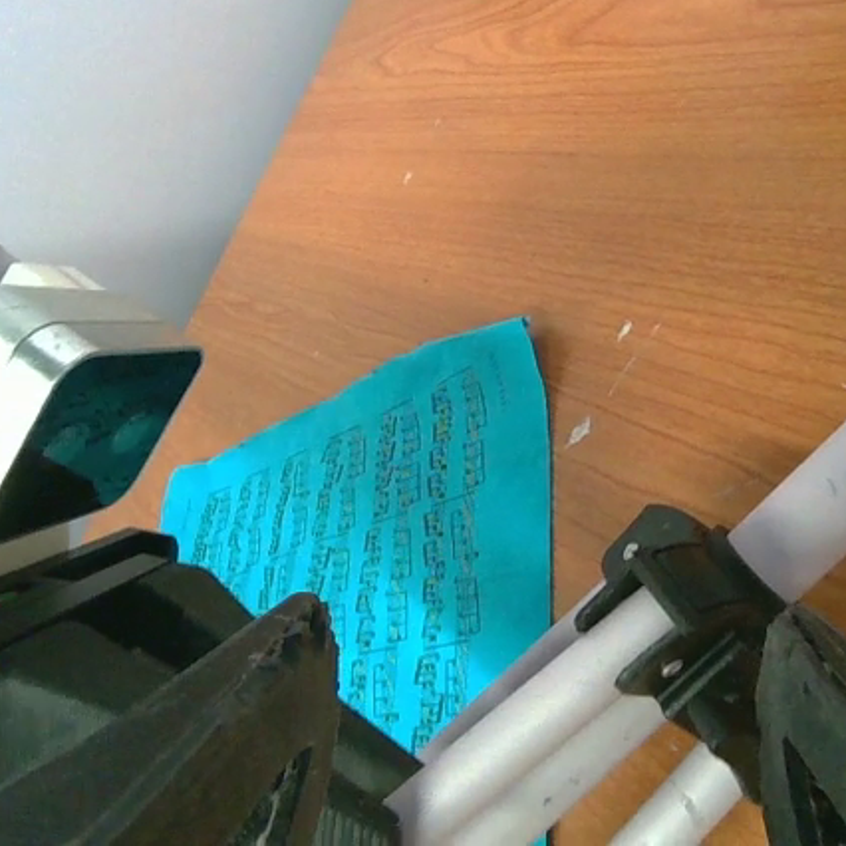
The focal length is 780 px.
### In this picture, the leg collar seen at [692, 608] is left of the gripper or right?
Right

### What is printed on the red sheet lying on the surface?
The sheet is actually bright blue, and it is covered in rows of small dark printed markings.

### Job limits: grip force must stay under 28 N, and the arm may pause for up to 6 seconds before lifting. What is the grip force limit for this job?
The grip force must stay under 28 N.

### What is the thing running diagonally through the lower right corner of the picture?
It is a set of pale, silvery-white tubes with a black plastic fitting around them.

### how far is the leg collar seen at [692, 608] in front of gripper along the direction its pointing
0.034 metres

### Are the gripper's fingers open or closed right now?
The gripper is open, with its two dark fingers well apart.

